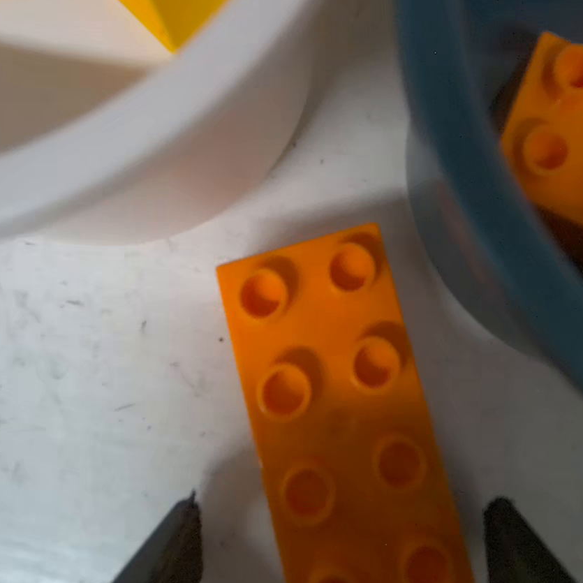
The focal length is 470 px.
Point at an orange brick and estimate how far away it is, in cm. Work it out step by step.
Location: (369, 533)
Opposite edges: (259, 457), (427, 412)
Size in pixels = √((427 − 259)² + (457 − 412)²) = 174 px
Actual size ≈ 3.0 cm
Depth = focal length × actual size / size in pixels = 470 × 3.0 / 174 = 8.1 cm
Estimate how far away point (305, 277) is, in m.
0.086
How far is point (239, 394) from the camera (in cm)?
10.2
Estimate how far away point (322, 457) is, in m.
0.082
